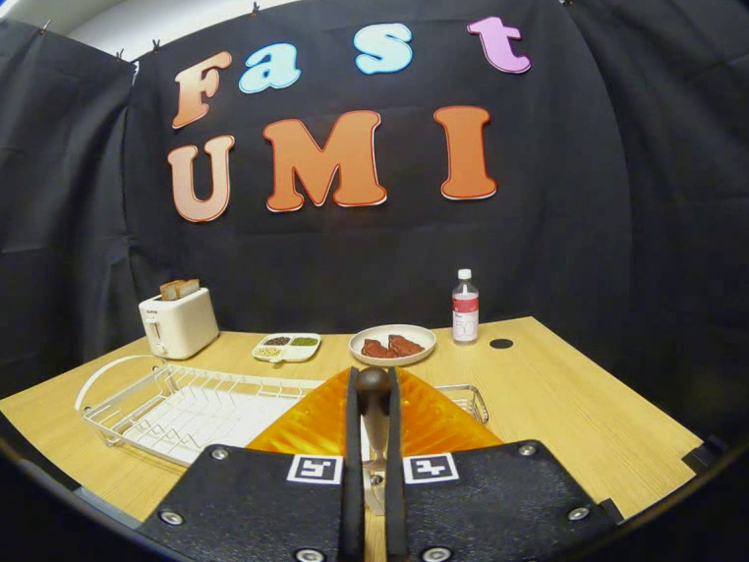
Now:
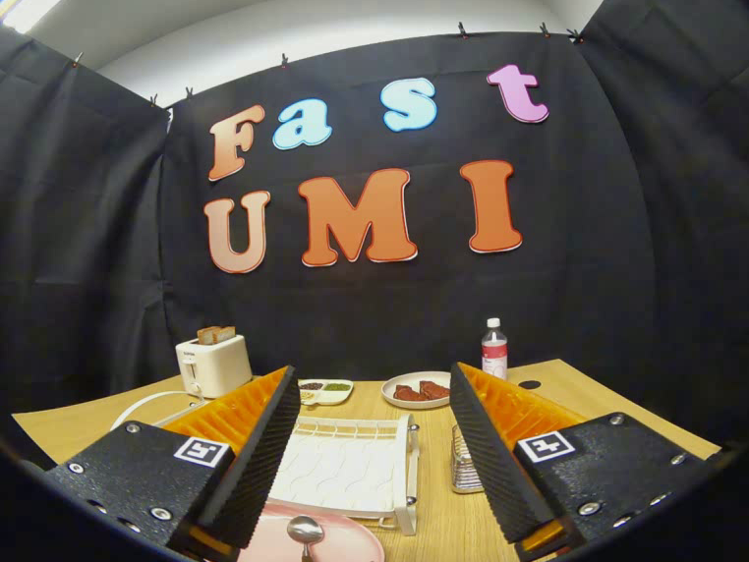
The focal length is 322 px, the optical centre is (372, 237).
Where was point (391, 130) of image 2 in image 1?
[363, 73]
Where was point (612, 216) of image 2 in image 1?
[591, 173]
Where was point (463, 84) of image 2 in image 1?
[442, 31]
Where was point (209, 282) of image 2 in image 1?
[174, 232]
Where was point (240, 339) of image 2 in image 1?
[204, 292]
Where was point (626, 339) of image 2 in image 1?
[601, 299]
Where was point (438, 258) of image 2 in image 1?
[408, 204]
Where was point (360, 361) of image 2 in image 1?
[328, 311]
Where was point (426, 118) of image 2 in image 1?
[400, 62]
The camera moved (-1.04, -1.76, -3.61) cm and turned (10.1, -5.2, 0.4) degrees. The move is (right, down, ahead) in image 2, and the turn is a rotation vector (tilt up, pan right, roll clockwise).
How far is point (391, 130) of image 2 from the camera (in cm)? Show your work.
Match in image 1: (363, 73)
Lens distortion: too large to triangulate
Depth by eye ≈ 104.1 cm
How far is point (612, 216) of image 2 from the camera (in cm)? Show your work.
Match in image 1: (591, 173)
Lens distortion: too large to triangulate
Depth by eye ≈ 83.6 cm
